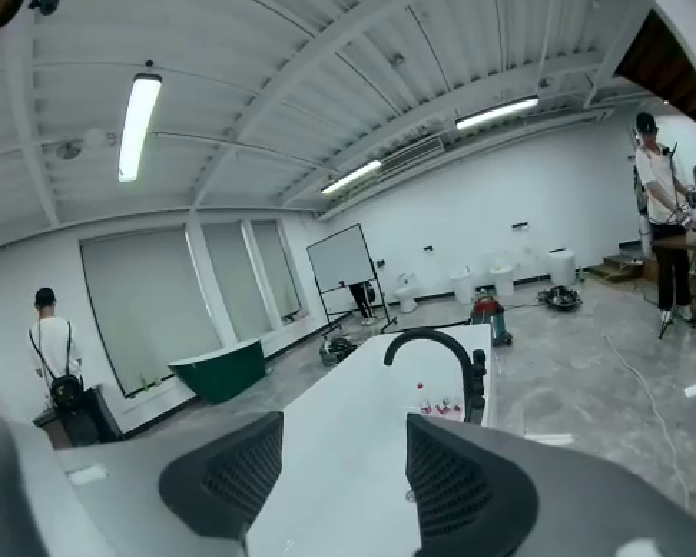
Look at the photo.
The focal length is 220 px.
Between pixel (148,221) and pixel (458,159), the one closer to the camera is pixel (148,221).
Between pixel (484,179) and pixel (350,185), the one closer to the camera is pixel (484,179).
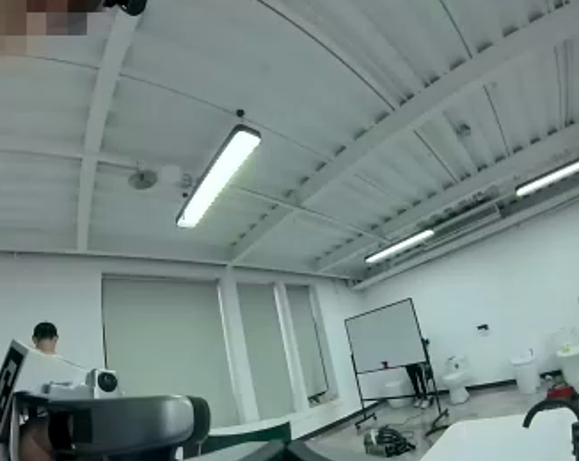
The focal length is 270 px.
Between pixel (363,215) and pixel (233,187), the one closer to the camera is pixel (233,187).
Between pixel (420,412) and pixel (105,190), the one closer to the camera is pixel (105,190).
